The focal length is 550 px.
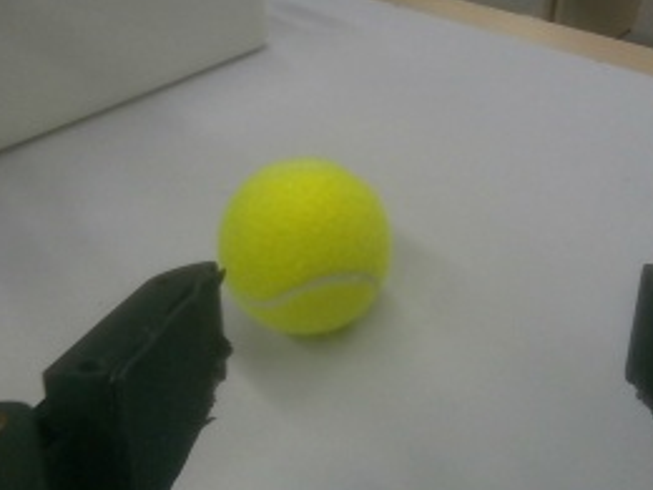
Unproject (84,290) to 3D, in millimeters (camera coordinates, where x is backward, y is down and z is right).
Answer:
(-264, 21, -112)

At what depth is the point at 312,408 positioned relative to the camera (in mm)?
204

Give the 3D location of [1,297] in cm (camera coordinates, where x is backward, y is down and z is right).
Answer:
(-26.6, 2.5, -14.9)

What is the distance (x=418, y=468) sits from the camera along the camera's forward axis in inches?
7.15

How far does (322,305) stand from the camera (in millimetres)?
194

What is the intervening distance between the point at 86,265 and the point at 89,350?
0.737 ft

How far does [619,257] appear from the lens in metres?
0.24

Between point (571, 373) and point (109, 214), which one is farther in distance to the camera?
point (109, 214)

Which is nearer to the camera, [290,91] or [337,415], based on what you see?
[337,415]

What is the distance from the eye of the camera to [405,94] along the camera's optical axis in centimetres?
37.3

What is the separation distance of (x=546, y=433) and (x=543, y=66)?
11.55 inches

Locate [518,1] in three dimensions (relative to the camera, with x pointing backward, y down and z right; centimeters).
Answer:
(-229.4, -105.0, 82.7)

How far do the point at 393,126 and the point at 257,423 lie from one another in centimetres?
21.0

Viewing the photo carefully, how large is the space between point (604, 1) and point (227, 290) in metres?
2.00

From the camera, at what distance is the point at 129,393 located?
0.07 metres

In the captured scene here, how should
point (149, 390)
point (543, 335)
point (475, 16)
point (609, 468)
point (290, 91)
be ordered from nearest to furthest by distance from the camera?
1. point (149, 390)
2. point (609, 468)
3. point (543, 335)
4. point (290, 91)
5. point (475, 16)

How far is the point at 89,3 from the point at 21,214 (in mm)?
138

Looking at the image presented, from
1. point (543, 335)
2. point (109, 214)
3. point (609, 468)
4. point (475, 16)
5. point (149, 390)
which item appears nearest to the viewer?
point (149, 390)

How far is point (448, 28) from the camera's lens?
0.45m

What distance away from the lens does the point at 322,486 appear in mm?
182

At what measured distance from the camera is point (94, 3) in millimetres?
352

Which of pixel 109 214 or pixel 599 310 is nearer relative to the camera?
pixel 599 310

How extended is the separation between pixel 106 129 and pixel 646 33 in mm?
2214
